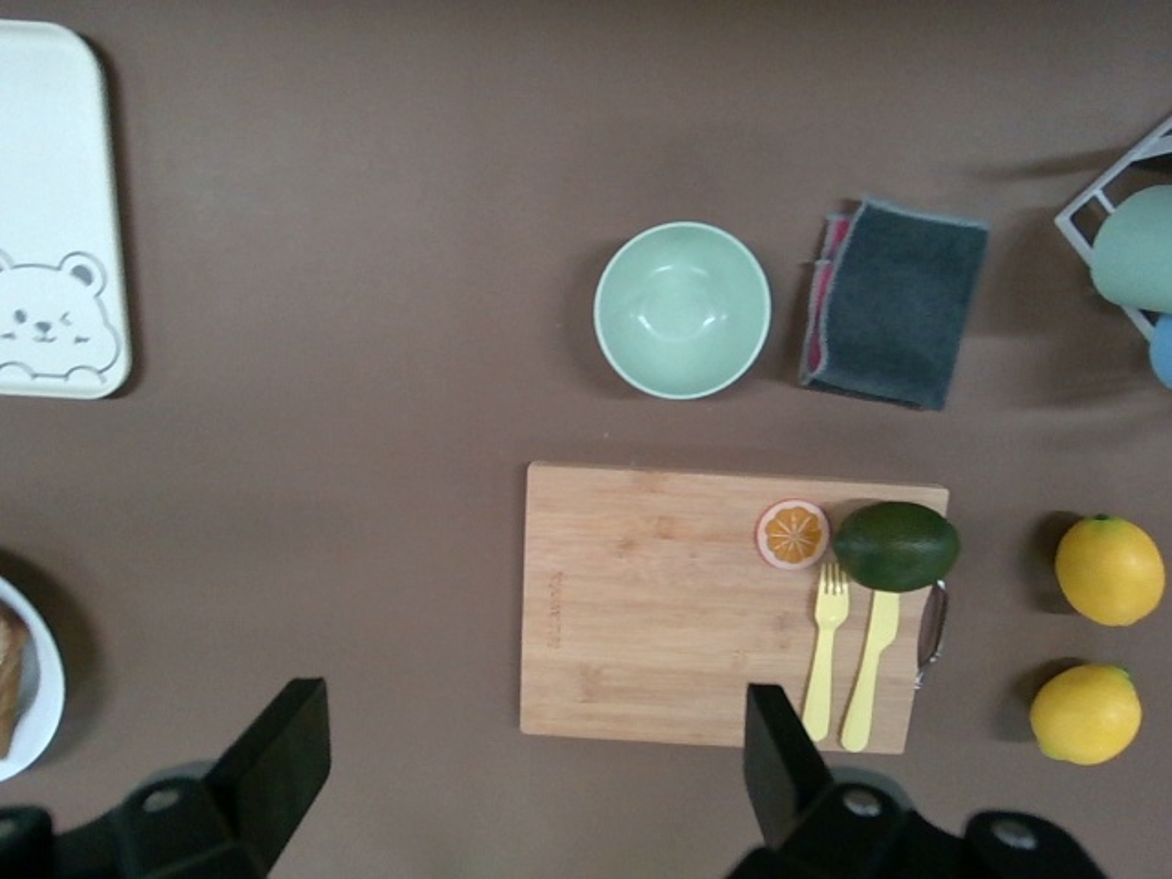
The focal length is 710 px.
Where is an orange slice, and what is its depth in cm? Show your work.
Pixel: (792, 530)
Opposite edges: (792, 500), (792, 570)
Size in the image = 570 − 500 = 70 px
True size ≈ 5.7 cm
Distance from the camera = focal length × true size / size in the image = 710 × 5.7 / 70 = 57.8 cm
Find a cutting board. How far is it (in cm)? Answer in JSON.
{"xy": [656, 612], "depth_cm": 58.4}
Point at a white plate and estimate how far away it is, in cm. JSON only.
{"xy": [43, 676], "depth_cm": 59.0}
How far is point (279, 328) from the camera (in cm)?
55.5
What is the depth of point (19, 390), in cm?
56.5
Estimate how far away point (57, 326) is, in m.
0.554
